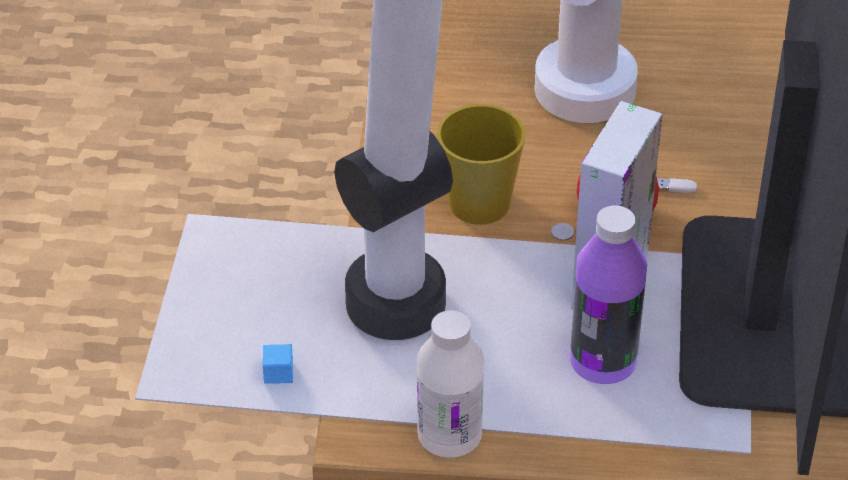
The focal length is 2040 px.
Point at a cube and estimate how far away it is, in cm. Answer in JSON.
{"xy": [277, 363], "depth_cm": 167.7}
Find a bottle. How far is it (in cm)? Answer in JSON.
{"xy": [608, 300], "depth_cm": 162.1}
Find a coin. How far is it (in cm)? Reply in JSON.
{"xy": [562, 231], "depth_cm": 181.9}
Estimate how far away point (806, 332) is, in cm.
150.2
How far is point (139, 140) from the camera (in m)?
2.834
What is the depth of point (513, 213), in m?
1.839
